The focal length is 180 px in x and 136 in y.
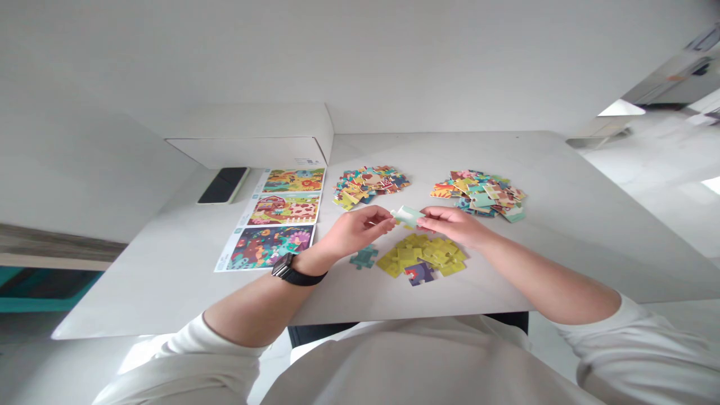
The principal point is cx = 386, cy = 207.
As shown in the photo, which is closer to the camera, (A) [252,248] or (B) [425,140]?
(A) [252,248]

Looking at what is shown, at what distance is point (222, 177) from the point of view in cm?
53.9

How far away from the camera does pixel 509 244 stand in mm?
283

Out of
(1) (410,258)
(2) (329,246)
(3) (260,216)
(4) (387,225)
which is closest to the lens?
(2) (329,246)

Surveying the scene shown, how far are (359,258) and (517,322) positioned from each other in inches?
18.13

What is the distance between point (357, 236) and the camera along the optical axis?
276 mm

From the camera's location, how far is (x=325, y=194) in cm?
47.2

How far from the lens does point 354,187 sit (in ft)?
1.484

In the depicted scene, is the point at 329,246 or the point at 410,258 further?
the point at 410,258

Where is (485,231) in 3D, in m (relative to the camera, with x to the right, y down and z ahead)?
(0.163, 0.052, 0.292)

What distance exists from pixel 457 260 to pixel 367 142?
56.1cm

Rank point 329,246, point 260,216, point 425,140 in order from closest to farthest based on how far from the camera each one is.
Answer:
point 329,246 < point 260,216 < point 425,140

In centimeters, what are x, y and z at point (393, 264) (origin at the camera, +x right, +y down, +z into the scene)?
(1.3, 15.2, 35.7)

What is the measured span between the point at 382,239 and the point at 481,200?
27.4 cm

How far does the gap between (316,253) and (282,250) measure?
0.158 m

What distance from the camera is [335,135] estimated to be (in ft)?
2.137

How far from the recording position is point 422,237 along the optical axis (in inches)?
15.44

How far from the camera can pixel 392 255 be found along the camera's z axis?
0.366 meters

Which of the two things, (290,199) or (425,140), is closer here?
(290,199)

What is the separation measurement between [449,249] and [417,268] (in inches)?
3.42

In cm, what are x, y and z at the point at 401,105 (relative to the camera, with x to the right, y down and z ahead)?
(5.0, -47.2, 61.9)

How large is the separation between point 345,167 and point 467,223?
398 millimetres

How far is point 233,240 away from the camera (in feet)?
1.285
